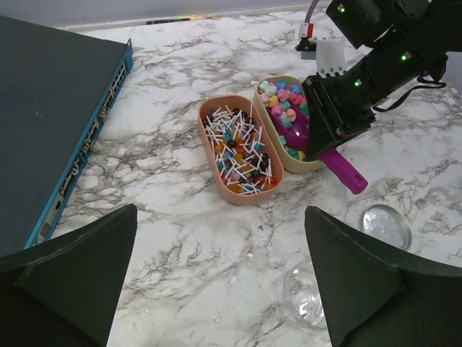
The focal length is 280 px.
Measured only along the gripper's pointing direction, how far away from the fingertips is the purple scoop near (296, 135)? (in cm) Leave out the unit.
28.7
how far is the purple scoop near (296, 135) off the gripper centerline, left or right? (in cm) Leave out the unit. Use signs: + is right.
11.6
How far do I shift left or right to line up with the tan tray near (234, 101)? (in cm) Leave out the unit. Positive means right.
1.0
